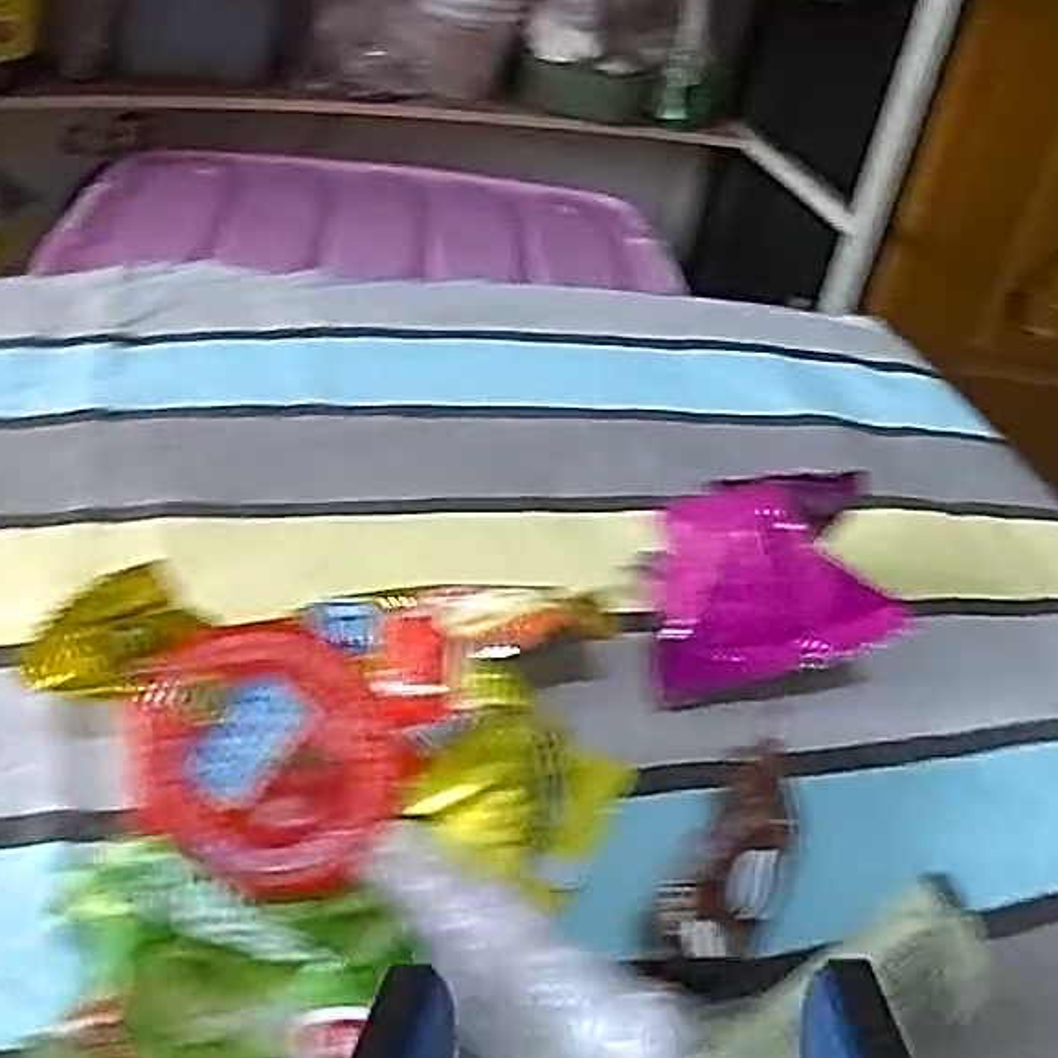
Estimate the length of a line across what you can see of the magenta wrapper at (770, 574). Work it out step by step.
Real span ≈ 5.1 cm
Opposite edges: (757, 478), (786, 682)
Apparent span = √((786 − 757)² + (682 − 478)²) = 206 px
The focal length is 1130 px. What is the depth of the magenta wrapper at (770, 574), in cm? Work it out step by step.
Distance from the camera = focal length × real span ÷ apparent span = 1130 × 5.1 ÷ 206 = 28.0 cm
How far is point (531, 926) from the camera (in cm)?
18.9
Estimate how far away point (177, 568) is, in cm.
26.3
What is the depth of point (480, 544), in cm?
29.9
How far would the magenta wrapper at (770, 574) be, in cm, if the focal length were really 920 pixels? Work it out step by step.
Distance from the camera = focal length × real span ÷ apparent span = 920 × 5.1 ÷ 206 = 22.8 cm
